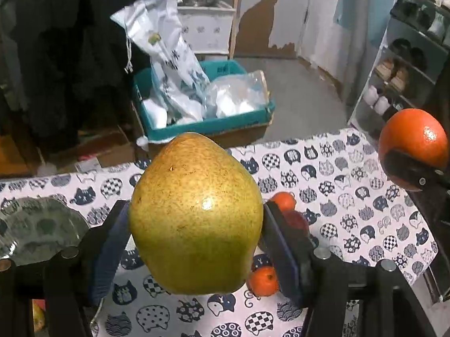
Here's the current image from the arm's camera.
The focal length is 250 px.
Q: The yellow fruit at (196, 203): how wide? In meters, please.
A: Approximately 0.058 meters.
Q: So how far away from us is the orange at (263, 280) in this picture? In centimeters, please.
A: Approximately 27.4 centimeters.
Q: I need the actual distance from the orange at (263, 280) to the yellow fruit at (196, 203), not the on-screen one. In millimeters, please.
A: Approximately 258 millimeters.
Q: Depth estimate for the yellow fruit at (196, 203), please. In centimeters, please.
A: Approximately 9.2 centimeters.
